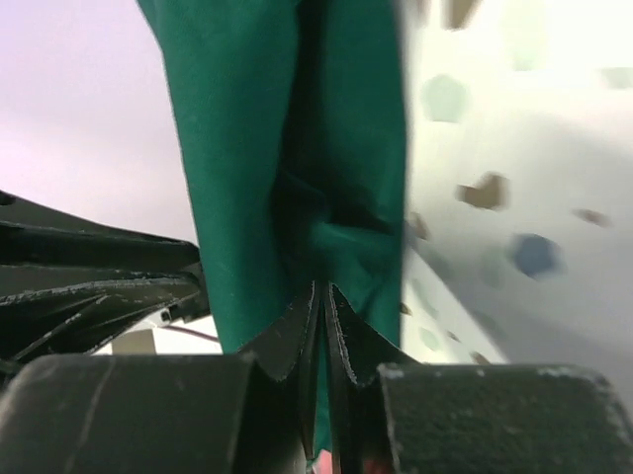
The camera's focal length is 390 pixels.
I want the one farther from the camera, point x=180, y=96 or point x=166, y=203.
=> Point x=166, y=203 is the farther one.
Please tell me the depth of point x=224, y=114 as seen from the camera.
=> I'd say 0.117 m.
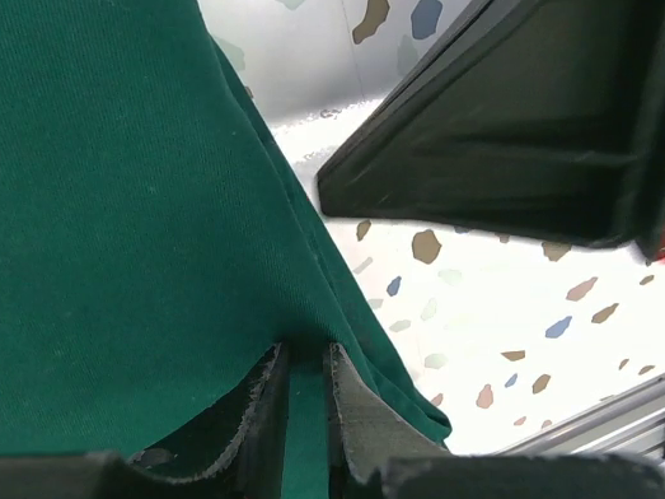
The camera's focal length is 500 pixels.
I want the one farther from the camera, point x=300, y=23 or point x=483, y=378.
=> Point x=483, y=378 is the farther one.
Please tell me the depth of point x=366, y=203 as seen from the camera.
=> I'd say 0.142 m.
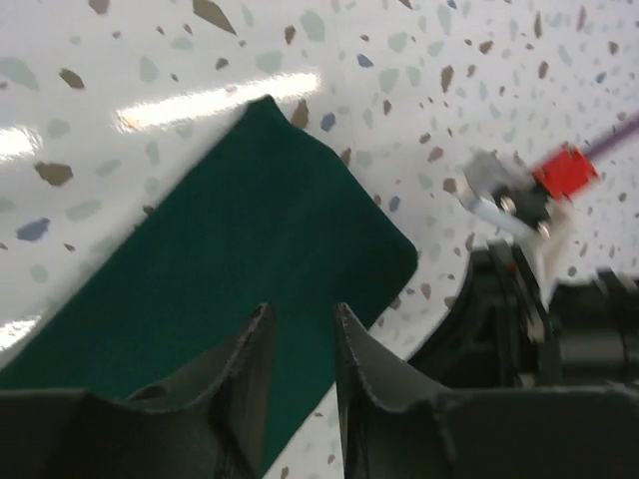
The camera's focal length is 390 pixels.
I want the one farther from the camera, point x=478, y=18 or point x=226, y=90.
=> Point x=478, y=18 is the farther one.
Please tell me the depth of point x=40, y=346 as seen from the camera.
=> I'd say 0.253 m.
